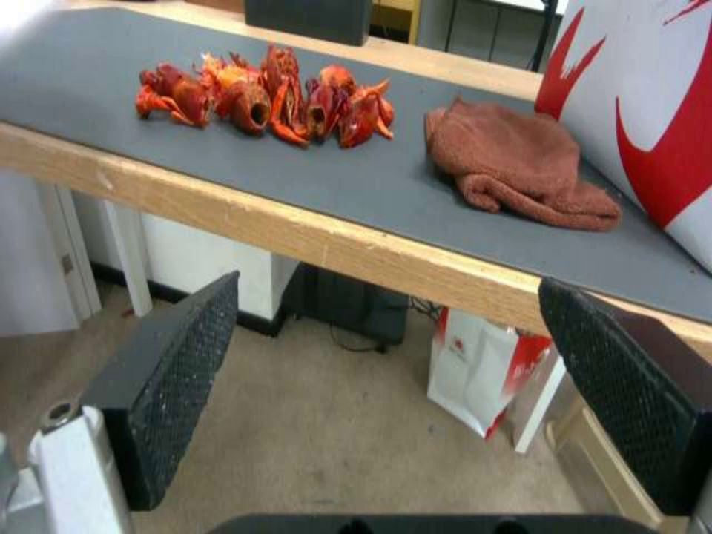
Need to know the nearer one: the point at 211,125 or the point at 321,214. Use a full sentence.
Comparing the point at 211,125 and the point at 321,214, the smaller distance from the camera belongs to the point at 321,214.
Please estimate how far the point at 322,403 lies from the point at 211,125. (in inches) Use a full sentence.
A straight line from the point at 322,403 to the point at 211,125 would be 34.6 inches long.
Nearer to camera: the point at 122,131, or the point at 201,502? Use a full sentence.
Measured from the camera, the closer of the point at 122,131 and the point at 201,502 is the point at 122,131.
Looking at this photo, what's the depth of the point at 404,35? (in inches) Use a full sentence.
The distance from the camera to the point at 404,35 comes out to 91.4 inches.
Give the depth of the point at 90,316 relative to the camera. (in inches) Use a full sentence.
The camera sees the point at 90,316 at a depth of 46.3 inches.
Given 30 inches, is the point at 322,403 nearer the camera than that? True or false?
False.
